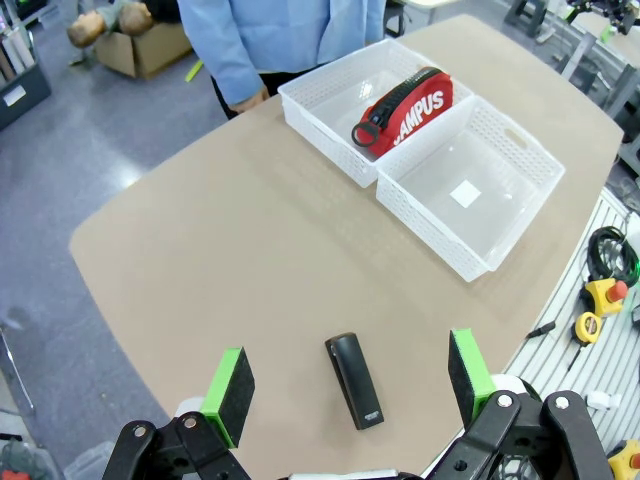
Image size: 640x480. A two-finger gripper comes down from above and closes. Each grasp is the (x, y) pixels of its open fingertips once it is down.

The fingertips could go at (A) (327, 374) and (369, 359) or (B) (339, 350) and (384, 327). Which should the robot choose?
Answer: A

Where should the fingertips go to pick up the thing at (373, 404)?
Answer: [[332, 387], [372, 373]]

